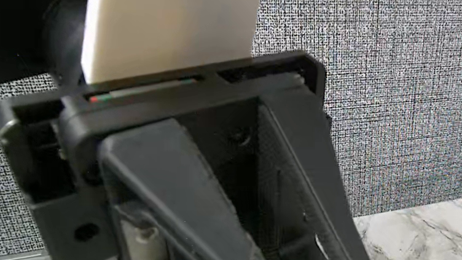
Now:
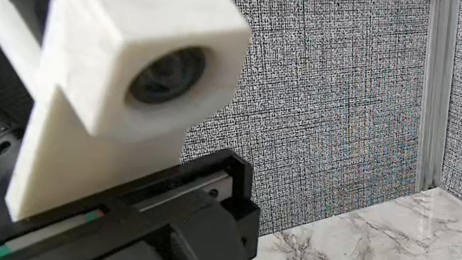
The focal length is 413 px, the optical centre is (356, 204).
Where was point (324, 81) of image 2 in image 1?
[392, 75]
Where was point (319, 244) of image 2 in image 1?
[375, 237]
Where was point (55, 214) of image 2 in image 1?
moved
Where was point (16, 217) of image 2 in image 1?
moved
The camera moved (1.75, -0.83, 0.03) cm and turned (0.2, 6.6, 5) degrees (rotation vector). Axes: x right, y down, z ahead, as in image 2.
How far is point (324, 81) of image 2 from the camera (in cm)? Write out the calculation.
In image 1: (392, 75)
Lens distortion: small, but non-square pixels can throw off triangulation
Estimated depth ~ 73.7 cm
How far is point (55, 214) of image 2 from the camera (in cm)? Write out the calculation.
In image 1: it moved, so can't triangulate
Estimated depth ~ 12.6 cm
